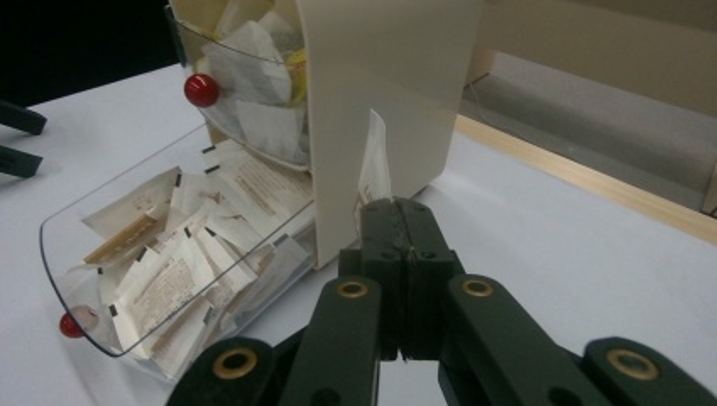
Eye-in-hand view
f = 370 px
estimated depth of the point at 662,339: 9.7 inches
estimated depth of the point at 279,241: 8.3 inches
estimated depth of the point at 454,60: 9.6 inches
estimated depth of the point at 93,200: 9.3 inches
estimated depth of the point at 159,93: 18.4 inches
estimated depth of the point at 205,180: 10.3 inches
